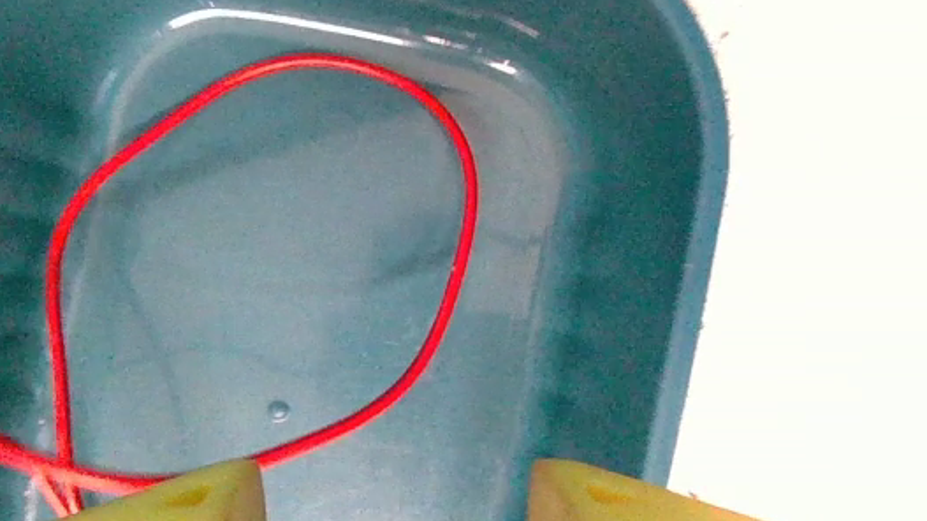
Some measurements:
What's the distance from my viewpoint to the teal bin at pixel column 255, row 271? Tell me briefly.
The depth is 19.1 cm.
Within 1.9 cm, is the end effector aimed at the teal bin at pixel column 255, row 271? Return a boolean.
False
